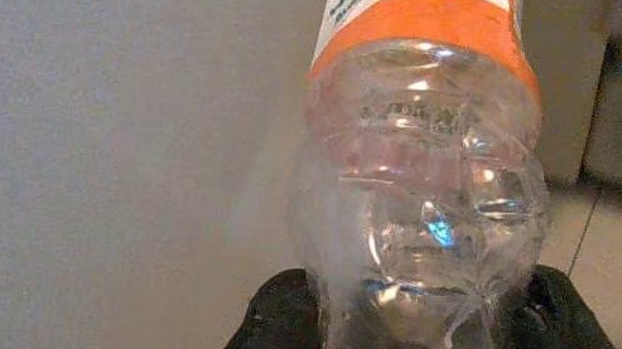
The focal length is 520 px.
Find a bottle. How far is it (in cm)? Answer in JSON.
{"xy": [419, 198], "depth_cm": 8.4}
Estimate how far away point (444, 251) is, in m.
0.08
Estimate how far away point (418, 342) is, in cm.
8.3
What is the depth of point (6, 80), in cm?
16.3
